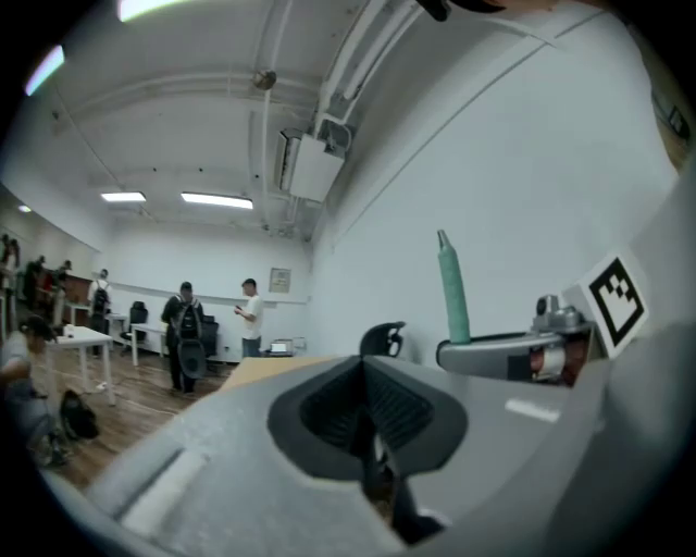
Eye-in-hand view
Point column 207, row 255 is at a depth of 3.0 meters.
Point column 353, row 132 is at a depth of 1.6 meters.
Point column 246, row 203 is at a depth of 2.2 meters.
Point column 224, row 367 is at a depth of 2.7 meters.
